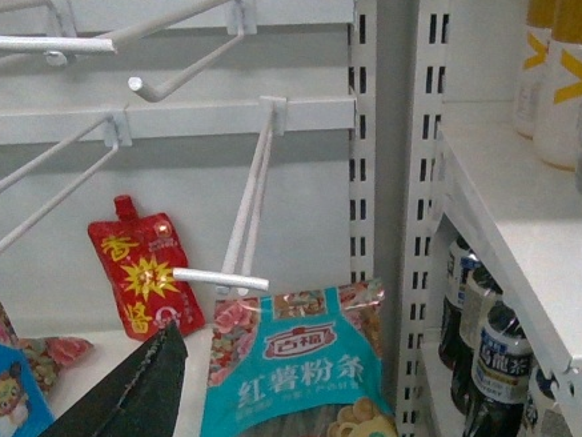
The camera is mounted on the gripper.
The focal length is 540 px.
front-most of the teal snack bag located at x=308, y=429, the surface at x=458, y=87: teal snack bag located at x=308, y=429
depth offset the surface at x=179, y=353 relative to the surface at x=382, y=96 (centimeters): -45
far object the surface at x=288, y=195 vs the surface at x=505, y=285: surface at x=288, y=195
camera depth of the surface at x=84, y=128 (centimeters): 51
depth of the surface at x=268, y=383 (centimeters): 52
